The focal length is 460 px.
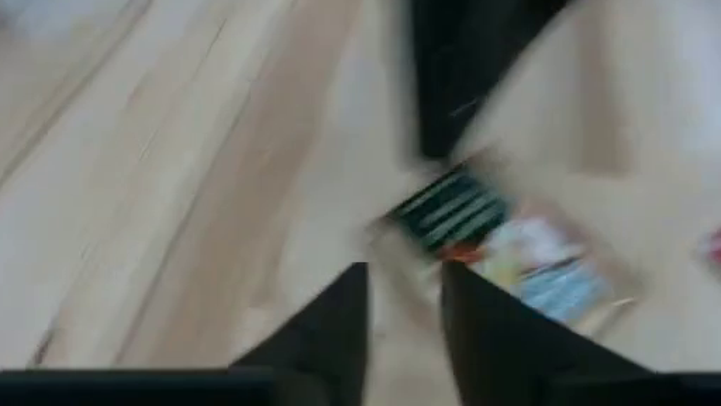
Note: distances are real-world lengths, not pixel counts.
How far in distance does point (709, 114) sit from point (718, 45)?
5.8cm

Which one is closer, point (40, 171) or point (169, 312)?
point (169, 312)

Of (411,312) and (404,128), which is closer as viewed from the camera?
(411,312)

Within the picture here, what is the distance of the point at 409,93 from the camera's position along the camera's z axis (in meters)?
0.129

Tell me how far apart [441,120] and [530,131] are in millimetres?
88

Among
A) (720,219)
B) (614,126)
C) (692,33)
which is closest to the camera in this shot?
(720,219)

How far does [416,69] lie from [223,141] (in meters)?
0.102

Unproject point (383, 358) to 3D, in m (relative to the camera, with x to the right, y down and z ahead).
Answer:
(0.007, 0.048, 0.142)

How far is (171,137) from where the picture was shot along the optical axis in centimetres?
19.7

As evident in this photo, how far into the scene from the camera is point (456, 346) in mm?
91

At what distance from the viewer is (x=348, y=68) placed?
8.73 inches

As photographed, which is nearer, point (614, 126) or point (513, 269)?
point (513, 269)

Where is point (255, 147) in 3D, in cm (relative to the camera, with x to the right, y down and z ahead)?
(-4.4, -2.3, 19.3)

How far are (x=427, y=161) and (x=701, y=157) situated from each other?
0.137 meters

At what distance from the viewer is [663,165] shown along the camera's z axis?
185mm

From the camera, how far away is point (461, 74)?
12.1 centimetres

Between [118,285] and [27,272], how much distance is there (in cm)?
3.4

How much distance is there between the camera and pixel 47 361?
0.142 metres

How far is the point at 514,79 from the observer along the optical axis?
0.710ft

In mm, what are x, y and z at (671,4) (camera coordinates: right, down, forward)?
(175, -112, 252)

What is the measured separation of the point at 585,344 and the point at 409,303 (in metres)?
0.090

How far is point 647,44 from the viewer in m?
0.232

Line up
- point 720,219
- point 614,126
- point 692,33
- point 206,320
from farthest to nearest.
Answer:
point 692,33, point 614,126, point 720,219, point 206,320
